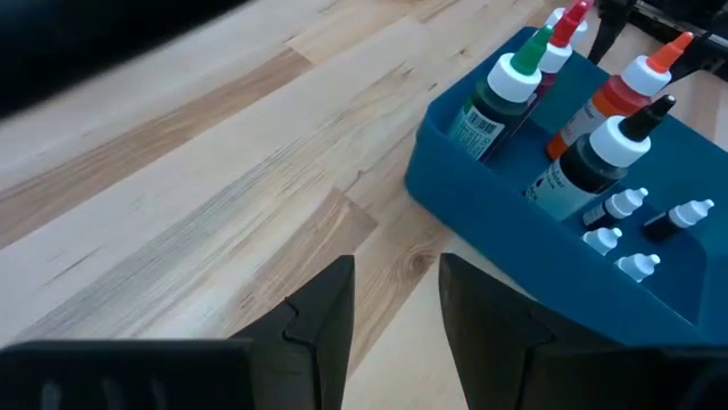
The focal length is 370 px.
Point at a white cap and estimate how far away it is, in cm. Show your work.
Pixel: (514, 85)
Endpoints: (494, 67), (532, 91)
Apparent size = sqrt((532 - 494)^2 + (91 - 67)^2) = 45 px
Physical size: about 2.7 cm
Distance from the camera = focal length * physical size / apparent size = 370 * 2.7 / 45 = 22.2 cm
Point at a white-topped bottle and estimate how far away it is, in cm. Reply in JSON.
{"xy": [638, 265], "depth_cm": 23.7}
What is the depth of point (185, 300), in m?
0.195
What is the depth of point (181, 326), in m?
0.188
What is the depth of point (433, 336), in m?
0.221
